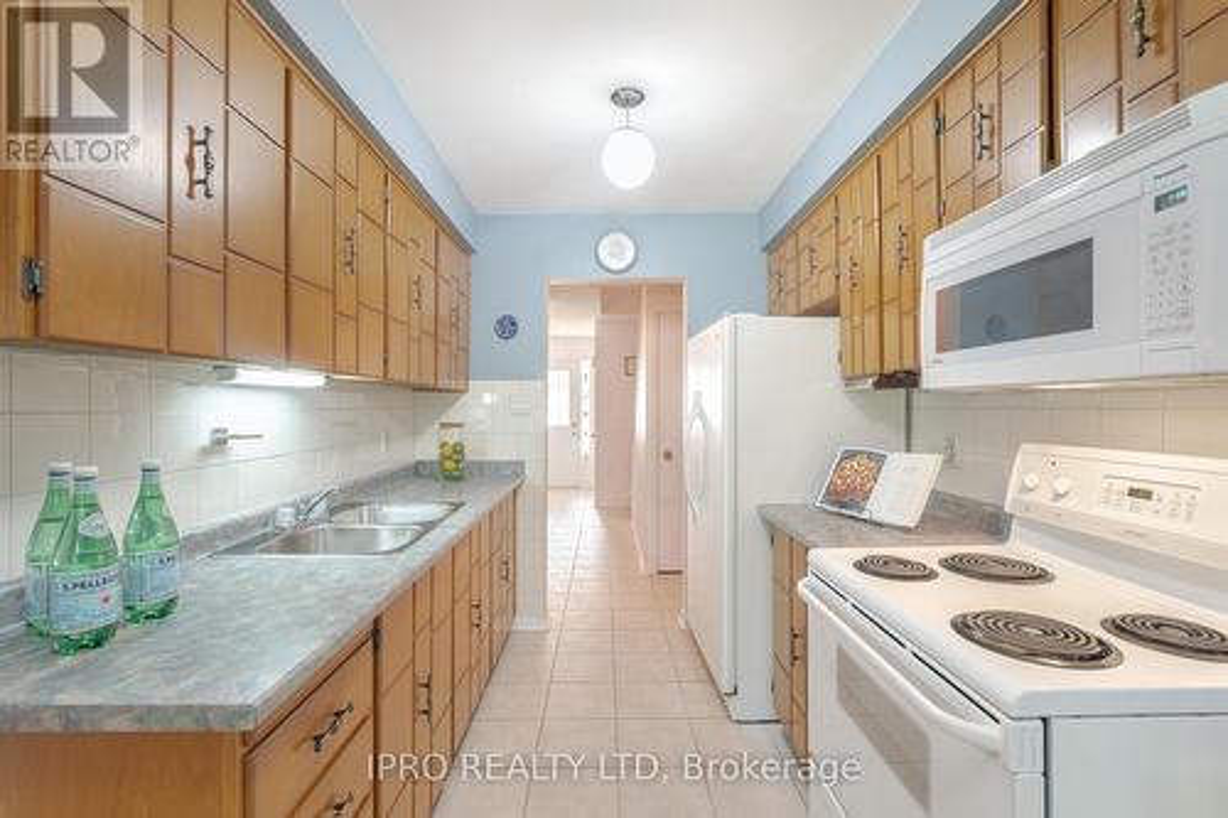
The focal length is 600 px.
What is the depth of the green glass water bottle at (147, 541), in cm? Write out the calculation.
Edges: (151, 461), (150, 620)
True span ≈ 29.7 cm
Span in pixels = √((151 - 150)² + (620 - 461)²) = 159 px
Distance from the camera = focal length · true span / span in pixels = 600 · 29.7 / 159 = 112.1 cm
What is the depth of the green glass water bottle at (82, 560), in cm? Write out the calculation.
Edges: (86, 466), (85, 649)
True span ≈ 29.4 cm
Span in pixels = √((86 - 85)² + (649 - 466)²) = 183 px
Distance from the camera = focal length · true span / span in pixels = 600 · 29.4 / 183 = 96.4 cm
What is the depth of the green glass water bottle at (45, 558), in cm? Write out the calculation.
Edges: (60, 462), (30, 629)
True span ≈ 28.3 cm
Span in pixels = √((60 - 30)² + (629 - 462)²) = 170 px
Distance from the camera = focal length · true span / span in pixels = 600 · 28.3 / 170 = 99.9 cm
